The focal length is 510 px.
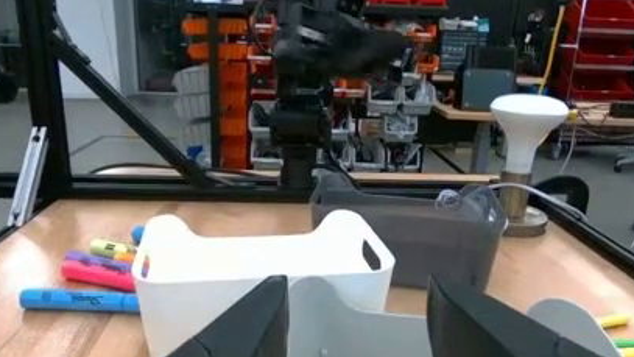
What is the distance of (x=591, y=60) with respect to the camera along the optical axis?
367.6cm

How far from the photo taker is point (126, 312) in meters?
0.443

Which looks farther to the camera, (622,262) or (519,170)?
(519,170)

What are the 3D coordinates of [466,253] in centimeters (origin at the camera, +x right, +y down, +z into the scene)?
(16.0, 8.1, 54.2)

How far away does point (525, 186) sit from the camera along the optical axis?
66.0cm

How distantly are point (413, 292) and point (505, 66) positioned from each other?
202.5cm

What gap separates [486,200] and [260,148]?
6.508 feet

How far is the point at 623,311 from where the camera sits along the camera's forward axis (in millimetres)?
483

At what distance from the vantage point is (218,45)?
255.0 centimetres

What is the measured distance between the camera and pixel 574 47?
367.4 cm

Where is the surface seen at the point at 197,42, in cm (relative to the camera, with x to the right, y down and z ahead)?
(-61.4, -68.8, 260.3)

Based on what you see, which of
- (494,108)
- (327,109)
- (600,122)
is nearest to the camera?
(494,108)

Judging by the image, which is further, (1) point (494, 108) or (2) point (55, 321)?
(1) point (494, 108)

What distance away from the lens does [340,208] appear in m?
0.538

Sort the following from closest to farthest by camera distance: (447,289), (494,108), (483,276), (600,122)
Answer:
(447,289)
(483,276)
(494,108)
(600,122)

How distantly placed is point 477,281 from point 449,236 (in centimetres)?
5.6

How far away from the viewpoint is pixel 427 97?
7.292ft

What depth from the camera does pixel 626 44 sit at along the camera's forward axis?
12.357ft

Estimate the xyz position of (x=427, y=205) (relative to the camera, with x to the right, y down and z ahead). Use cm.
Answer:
(12.4, 3.1, 57.2)

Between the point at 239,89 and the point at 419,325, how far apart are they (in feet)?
7.549

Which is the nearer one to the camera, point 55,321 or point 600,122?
point 55,321

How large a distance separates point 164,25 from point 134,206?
451.1cm

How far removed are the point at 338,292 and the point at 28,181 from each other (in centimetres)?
51.0
